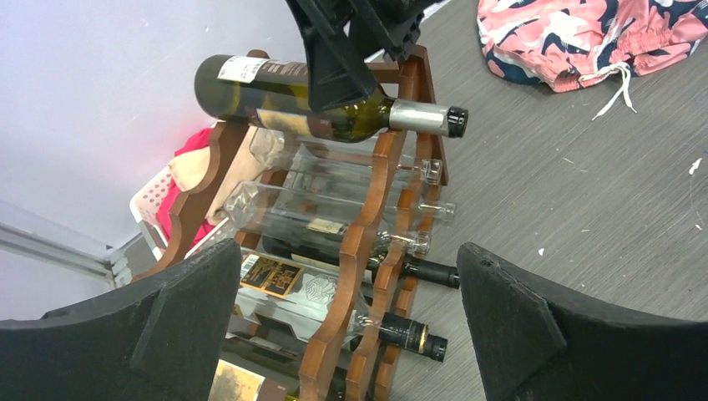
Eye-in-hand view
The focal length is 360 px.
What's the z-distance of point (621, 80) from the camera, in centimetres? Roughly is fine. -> 57 centimetres
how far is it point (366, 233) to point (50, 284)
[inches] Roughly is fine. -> 26 inches
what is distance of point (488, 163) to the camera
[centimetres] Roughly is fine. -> 58 centimetres
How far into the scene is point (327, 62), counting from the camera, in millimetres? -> 283 millimetres
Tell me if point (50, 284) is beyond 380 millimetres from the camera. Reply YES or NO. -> YES
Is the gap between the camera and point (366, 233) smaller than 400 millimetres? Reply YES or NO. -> YES
